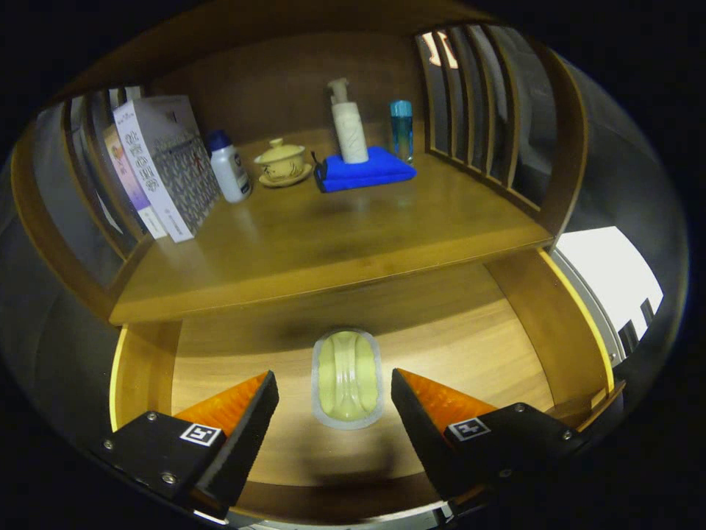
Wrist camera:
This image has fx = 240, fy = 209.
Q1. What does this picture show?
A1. A gripper with two orange and black fingers is held over an open wooden drawer, below a shelf with books, bottles and other items.

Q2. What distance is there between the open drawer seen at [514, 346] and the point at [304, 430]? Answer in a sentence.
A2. From the open drawer seen at [514, 346] to the point at [304, 430] it is 26.3 cm.

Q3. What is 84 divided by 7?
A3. 84 divided by 7 is 12.

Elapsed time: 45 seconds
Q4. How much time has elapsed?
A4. 45 seconds have elapsed.

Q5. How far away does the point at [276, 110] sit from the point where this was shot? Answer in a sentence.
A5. Seen from the camera, the point at [276, 110] lies at a depth of 33.1 cm.

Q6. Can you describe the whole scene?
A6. A wide-angle view shows a wooden shelf unit holding books, several bottles, a yellowish lidded cup and a folded blue cloth. Below the shelf, a drawer is pulled open with a pale green, rounded object inside. Two gripper fingers reach in from the bottom of the view.

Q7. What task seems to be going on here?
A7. The gripper seems to be putting an item into the drawer or taking one out of it.

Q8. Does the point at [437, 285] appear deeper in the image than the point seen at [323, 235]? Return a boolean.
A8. True

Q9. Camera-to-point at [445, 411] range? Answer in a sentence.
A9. The distance from the camera to the point at [445, 411] is 8.4 cm.

